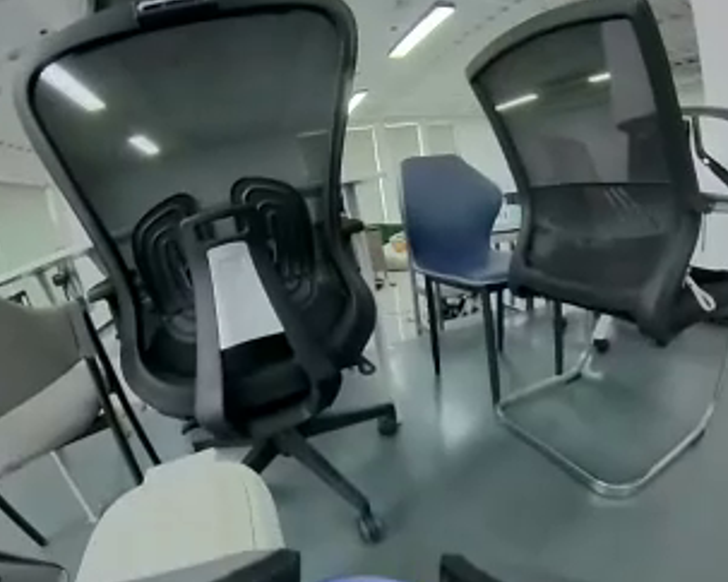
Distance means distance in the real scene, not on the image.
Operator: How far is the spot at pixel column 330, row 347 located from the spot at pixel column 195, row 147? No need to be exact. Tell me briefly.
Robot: About 0.4 metres apart.
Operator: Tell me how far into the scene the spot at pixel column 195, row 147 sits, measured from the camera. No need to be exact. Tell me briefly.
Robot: Its depth is about 0.5 metres.
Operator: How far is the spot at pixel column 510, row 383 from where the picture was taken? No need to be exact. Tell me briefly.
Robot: Somewhere near 1.2 metres.
